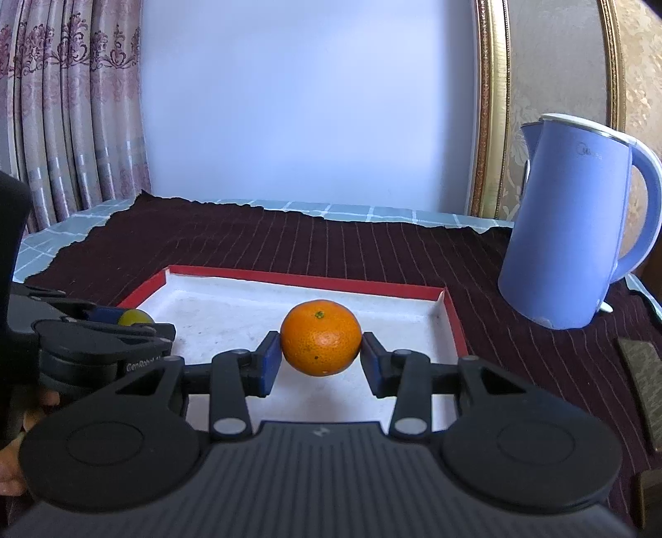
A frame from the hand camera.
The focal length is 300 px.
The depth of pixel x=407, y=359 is 8.9 centimeters.
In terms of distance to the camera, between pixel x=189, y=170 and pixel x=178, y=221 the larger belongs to pixel x=189, y=170.
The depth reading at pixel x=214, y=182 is 103.3 centimeters.
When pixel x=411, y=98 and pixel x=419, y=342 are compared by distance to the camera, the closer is pixel x=419, y=342.
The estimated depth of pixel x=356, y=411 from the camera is 20.6 centimeters.
